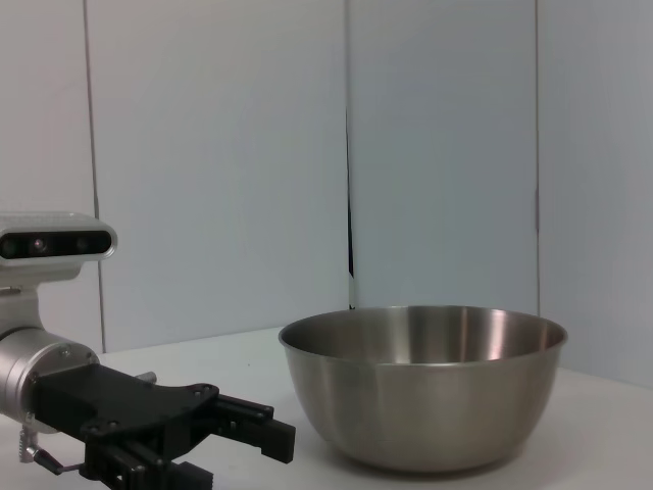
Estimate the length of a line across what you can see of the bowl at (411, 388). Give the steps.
Actual size ≈ 18.8 cm
Edges: (295, 389), (550, 389)
Apparent size = 550 - 295 = 255 px
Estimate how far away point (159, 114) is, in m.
0.84
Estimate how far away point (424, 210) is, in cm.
87.4
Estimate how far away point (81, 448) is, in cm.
53.4
